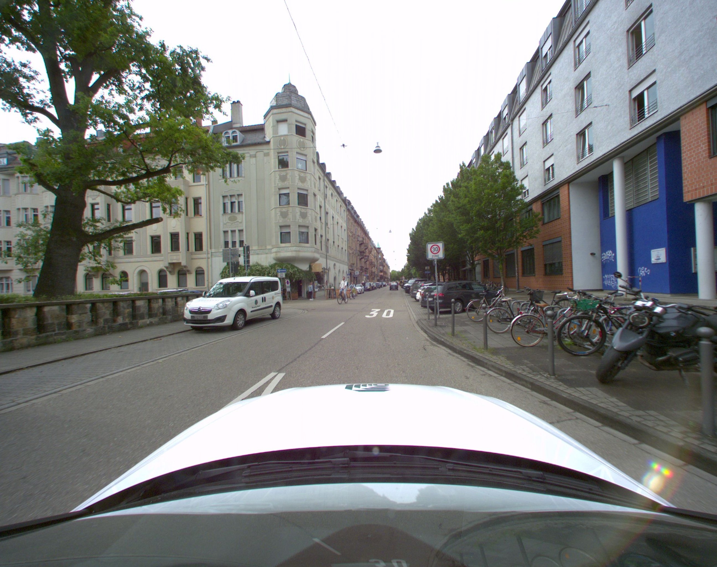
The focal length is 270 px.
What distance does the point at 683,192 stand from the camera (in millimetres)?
10205

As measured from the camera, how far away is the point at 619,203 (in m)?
13.5

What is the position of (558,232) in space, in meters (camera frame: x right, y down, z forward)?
(13.24, -3.29, 18.26)

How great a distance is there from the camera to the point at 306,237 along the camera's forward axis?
89.3ft

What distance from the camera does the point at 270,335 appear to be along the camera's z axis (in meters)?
8.13

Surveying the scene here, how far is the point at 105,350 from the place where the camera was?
6.52 metres

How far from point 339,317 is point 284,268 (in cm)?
1510

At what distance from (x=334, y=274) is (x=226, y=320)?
98.3 ft

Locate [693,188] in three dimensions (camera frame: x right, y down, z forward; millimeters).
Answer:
(12146, -3401, 9874)

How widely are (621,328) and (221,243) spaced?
30.6 metres

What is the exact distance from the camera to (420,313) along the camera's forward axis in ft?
43.3

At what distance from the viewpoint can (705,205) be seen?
979cm

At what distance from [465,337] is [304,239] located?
22846 mm

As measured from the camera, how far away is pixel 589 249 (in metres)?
16.8

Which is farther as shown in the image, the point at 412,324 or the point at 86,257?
the point at 86,257

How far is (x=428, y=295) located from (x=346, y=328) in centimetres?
515

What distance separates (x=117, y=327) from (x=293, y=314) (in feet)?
21.9

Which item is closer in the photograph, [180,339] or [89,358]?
[89,358]

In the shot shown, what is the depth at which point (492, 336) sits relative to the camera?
672 centimetres

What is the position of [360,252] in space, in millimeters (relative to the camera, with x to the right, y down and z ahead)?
(-696, -7056, 64635)

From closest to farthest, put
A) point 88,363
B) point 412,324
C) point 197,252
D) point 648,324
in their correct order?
point 648,324 < point 88,363 < point 412,324 < point 197,252

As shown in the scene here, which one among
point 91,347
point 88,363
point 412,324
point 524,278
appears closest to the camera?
point 88,363

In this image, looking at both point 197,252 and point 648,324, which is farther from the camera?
point 197,252
